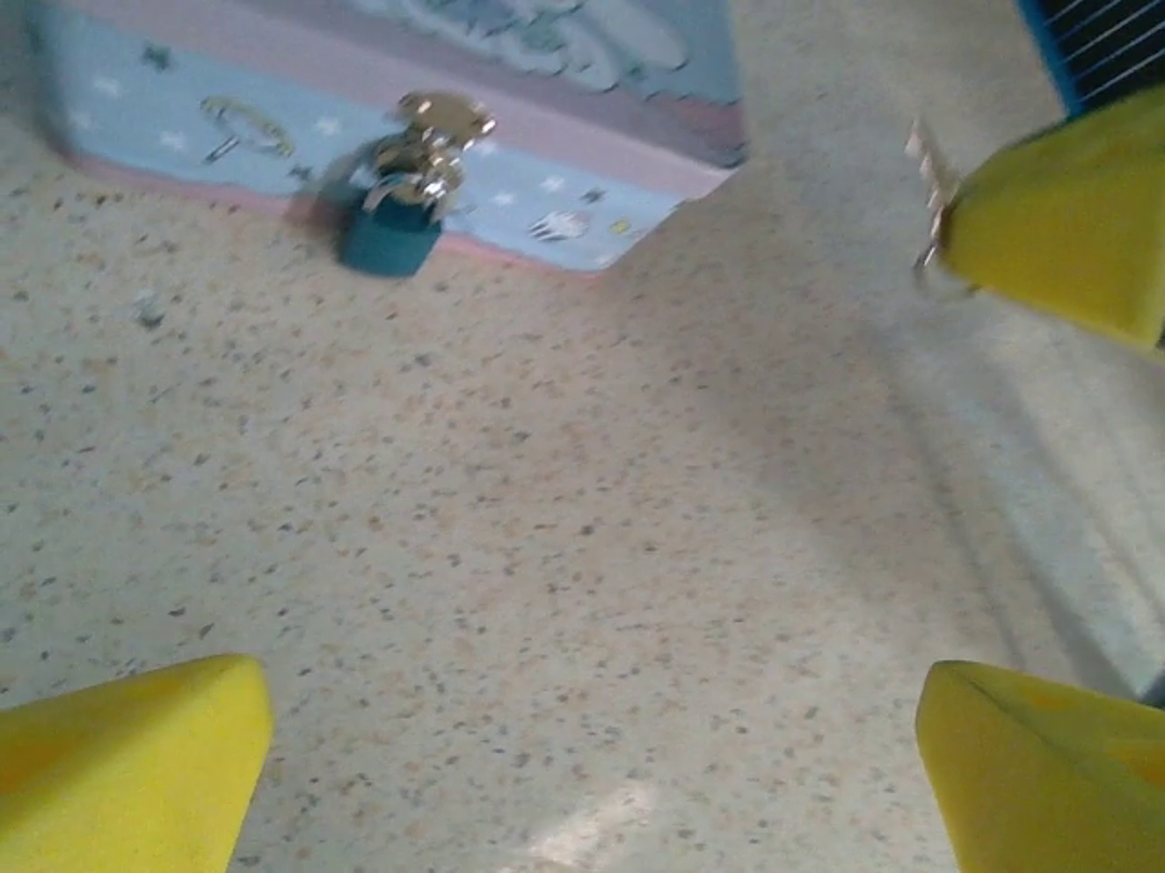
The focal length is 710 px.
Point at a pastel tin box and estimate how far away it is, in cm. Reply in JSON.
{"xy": [241, 100], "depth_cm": 15.9}
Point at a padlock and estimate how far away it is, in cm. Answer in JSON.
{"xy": [397, 219], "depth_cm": 19.3}
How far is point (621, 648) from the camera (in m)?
0.224
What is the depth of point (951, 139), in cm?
43.5
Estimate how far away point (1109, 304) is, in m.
0.128
